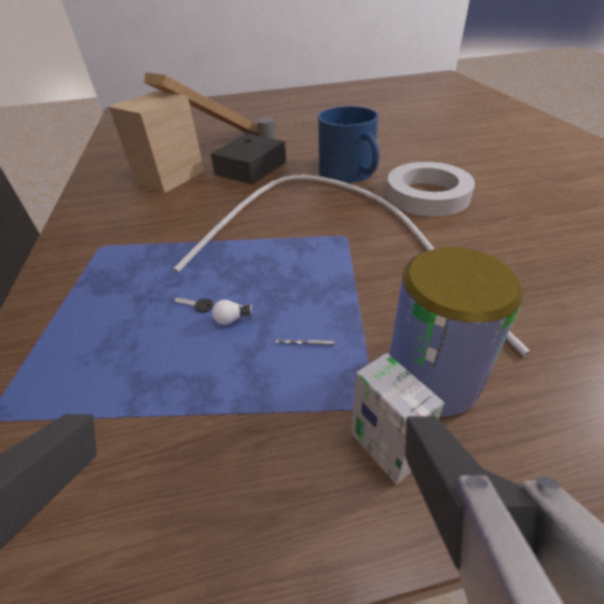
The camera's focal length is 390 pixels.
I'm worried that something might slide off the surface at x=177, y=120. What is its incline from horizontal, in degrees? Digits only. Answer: 90
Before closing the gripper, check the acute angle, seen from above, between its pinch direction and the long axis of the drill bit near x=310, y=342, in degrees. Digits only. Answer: 4
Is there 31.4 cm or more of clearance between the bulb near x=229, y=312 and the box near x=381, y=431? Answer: Nope
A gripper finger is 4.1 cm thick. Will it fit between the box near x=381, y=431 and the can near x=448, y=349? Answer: Nope
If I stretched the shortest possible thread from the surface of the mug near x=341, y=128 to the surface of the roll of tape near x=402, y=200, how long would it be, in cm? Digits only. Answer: 1.9
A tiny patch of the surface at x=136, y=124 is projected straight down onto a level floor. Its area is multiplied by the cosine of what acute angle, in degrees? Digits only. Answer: 90
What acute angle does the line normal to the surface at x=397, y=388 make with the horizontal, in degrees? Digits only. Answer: 90
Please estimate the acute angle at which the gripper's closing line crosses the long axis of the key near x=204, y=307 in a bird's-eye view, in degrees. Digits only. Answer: 17
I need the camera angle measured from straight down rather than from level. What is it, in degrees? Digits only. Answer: 47
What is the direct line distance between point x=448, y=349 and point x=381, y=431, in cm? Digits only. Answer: 6.7
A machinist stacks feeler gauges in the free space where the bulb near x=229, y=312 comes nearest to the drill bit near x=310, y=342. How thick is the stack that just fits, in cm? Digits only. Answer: 3.6
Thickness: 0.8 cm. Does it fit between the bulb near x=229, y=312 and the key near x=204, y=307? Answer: Yep
